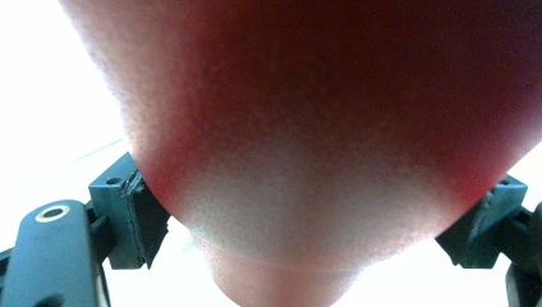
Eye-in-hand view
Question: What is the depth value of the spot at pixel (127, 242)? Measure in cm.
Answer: 7.5 cm or so.

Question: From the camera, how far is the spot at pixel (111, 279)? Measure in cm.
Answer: It's about 12.7 cm away.

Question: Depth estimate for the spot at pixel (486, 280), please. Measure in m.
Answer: It's 0.135 m away.

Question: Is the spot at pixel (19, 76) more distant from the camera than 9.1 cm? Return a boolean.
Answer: true

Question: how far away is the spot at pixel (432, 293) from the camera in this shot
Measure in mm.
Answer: Approximately 129 mm.

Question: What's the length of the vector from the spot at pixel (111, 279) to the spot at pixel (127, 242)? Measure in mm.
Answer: Approximately 70 mm.

